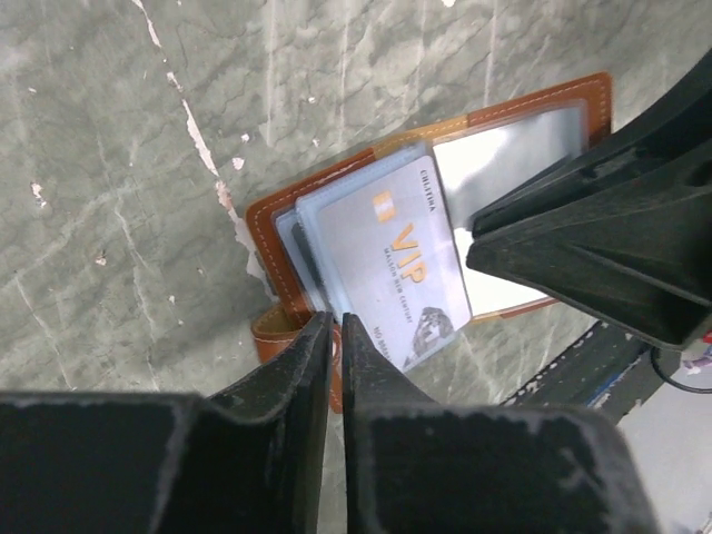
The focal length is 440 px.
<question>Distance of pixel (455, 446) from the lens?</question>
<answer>0.034 m.</answer>
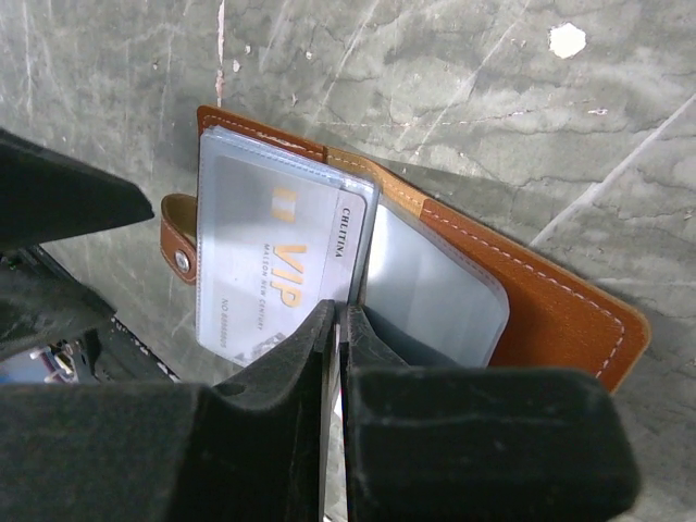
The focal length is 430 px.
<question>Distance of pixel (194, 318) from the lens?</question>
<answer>0.233 m.</answer>
